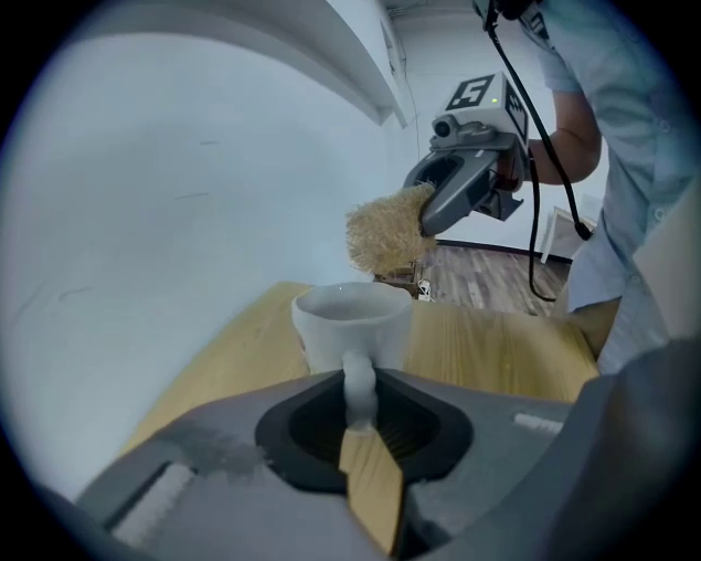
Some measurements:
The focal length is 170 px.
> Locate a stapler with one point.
I can't tell, because I don't see any stapler.
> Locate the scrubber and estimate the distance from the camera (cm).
column 384, row 231, 12 centimeters
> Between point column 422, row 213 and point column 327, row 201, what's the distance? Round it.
52 centimeters
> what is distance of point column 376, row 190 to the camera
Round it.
103 centimeters.
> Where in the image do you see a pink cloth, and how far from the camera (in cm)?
This photo doesn't show any pink cloth.
